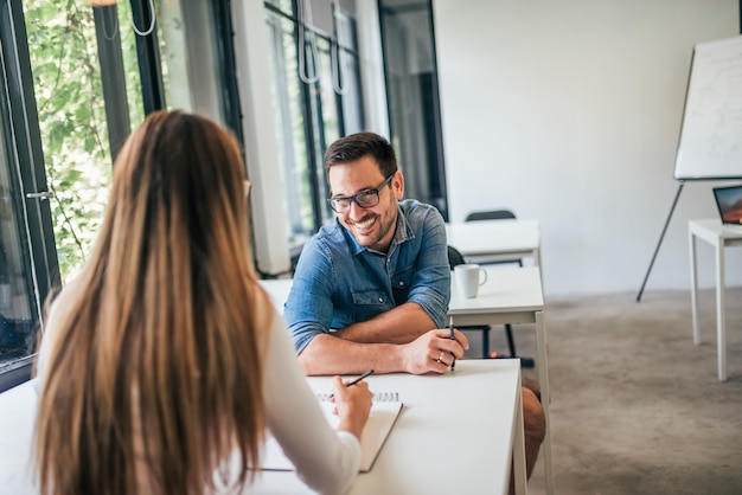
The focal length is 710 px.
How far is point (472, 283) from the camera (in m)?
2.588
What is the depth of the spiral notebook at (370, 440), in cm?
132.3
